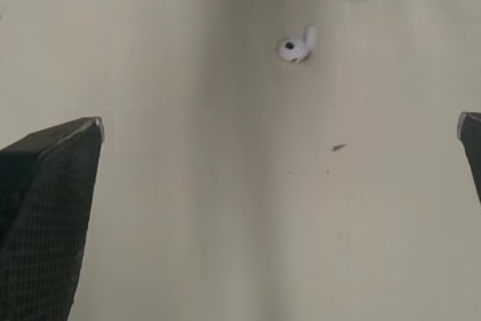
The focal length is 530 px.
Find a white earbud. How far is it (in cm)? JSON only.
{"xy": [294, 48], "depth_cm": 27.2}
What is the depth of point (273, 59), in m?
0.27
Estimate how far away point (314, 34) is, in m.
0.28
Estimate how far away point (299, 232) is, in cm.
22.0
